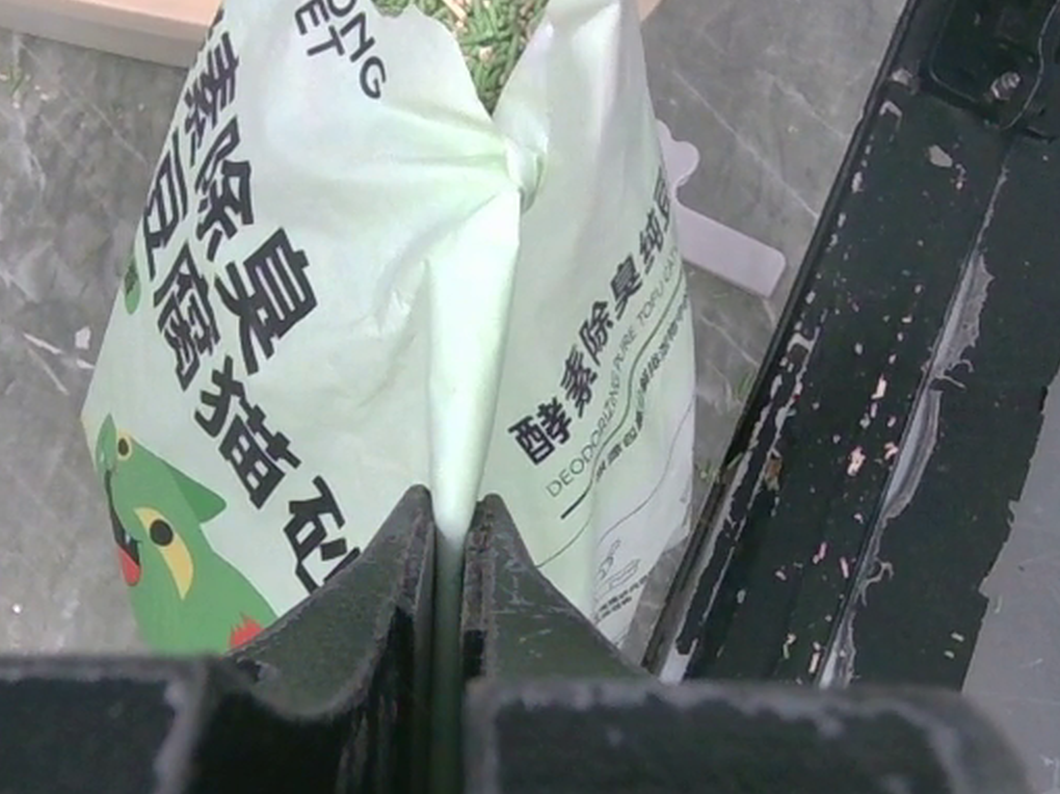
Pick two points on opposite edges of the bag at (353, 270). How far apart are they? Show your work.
True size ≈ 13.3 cm
Edge pixels: (125, 277), (678, 261)
Size in pixels = √((678 - 125)² + (277 - 261)²) = 553 px
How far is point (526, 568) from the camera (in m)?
0.106
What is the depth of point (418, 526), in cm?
12.1
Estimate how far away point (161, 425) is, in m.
0.210
